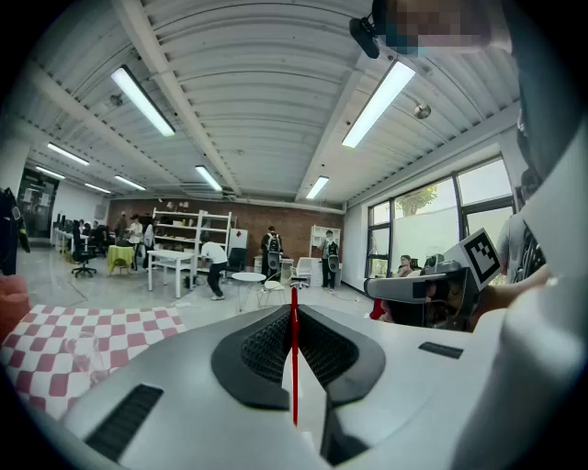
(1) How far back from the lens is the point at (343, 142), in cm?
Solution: 156.0 cm
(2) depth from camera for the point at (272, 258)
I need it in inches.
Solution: 137.9 in
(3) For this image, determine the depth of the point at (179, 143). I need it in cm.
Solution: 196.3 cm
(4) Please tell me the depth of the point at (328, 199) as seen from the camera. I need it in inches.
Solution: 185.1 in
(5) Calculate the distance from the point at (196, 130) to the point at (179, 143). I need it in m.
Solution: 0.873 m
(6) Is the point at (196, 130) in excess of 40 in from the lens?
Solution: yep
